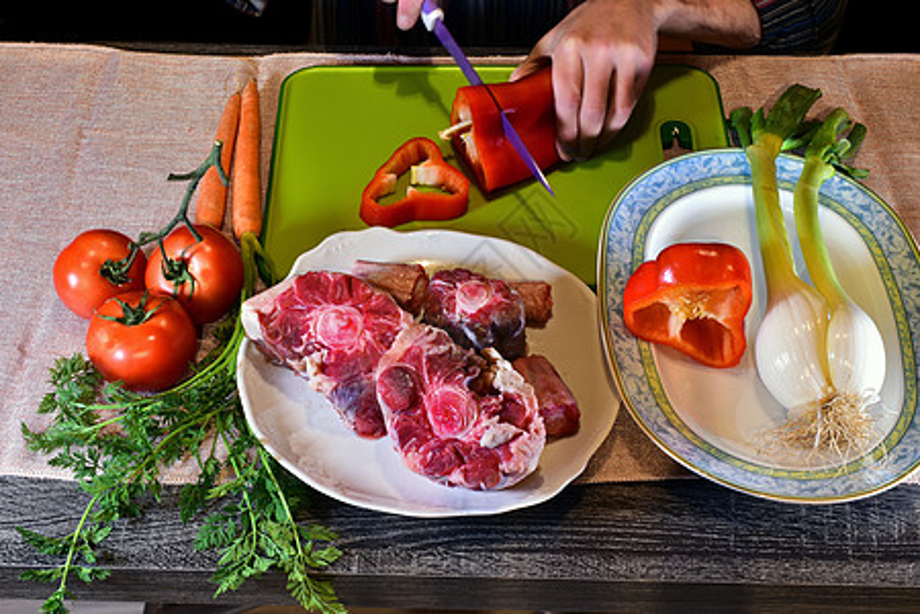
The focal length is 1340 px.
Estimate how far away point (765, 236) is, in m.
1.031
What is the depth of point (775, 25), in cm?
126.0
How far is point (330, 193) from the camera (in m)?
1.111
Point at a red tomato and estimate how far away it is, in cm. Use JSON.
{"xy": [142, 340], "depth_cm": 95.7}
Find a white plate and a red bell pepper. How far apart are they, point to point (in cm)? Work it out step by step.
White plate: pixel (377, 461), depth ≈ 93.3 cm
Red bell pepper: pixel (692, 301), depth ≈ 97.1 cm
Difference in the image plane ≈ 25.2 cm
Depth difference = 97.1 - 93.3 = 3.8 cm
Total distance = √(difference in the image plane² + depth difference²) = √(25.2² + 3.8²) = 25.5 cm
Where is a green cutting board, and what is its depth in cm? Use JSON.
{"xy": [420, 107], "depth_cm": 116.9}
